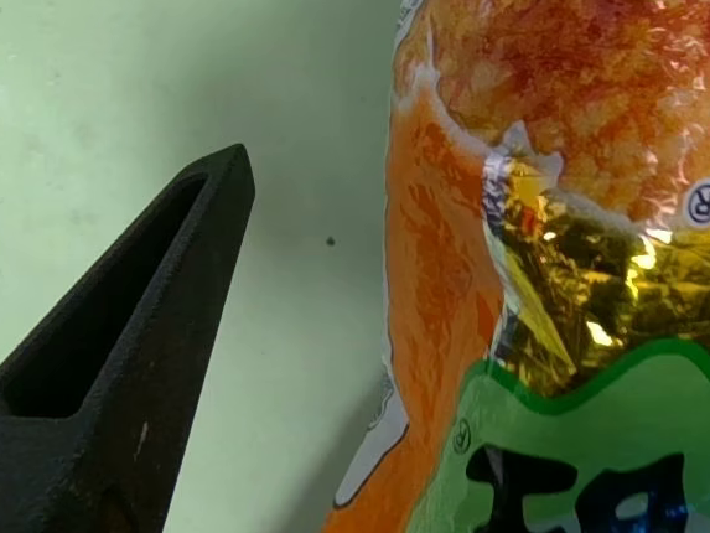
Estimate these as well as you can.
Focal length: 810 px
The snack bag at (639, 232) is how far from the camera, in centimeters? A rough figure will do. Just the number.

8

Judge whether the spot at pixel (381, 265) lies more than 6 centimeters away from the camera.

Yes

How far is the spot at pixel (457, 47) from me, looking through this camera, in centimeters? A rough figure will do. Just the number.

9

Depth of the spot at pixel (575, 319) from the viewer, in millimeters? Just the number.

84

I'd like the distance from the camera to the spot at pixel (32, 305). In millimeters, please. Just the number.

163

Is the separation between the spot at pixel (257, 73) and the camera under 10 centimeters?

No

